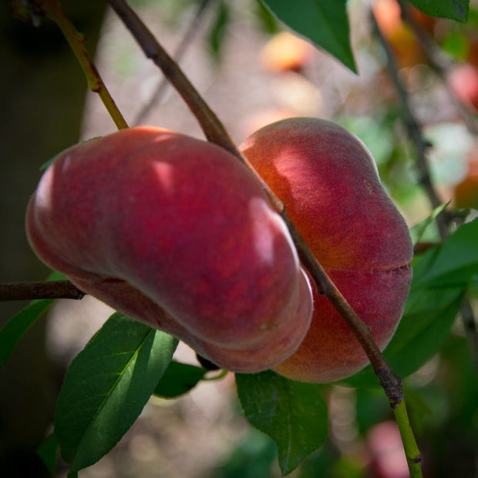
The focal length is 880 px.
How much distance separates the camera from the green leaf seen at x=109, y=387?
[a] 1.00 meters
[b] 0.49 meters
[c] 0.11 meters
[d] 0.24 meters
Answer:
d
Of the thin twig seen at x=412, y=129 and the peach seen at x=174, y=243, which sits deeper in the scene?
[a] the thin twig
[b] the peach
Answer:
a
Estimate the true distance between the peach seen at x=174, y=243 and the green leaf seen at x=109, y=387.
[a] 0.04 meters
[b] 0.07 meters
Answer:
b
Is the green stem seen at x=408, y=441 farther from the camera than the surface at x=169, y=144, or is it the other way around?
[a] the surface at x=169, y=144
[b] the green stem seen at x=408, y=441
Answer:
b
